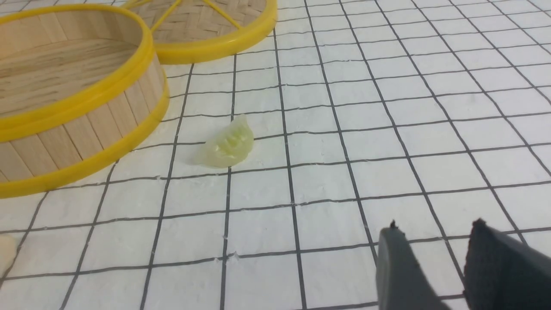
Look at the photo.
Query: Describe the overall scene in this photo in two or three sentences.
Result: A round wooden container with yellow bands and a matching round woven piece sit on a white surface marked with a grid of dark lines. A small pale green object lies on the surface near them, and part of another pale object shows at the left edge. Dark gripper fingers are visible at the bottom right.
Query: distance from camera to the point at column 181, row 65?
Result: 44.5cm
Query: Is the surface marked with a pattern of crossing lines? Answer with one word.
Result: Yes
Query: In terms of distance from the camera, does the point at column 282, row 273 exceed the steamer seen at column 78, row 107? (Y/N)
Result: N
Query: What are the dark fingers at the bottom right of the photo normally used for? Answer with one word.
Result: Gripping
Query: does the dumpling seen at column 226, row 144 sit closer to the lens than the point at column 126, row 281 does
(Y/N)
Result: N
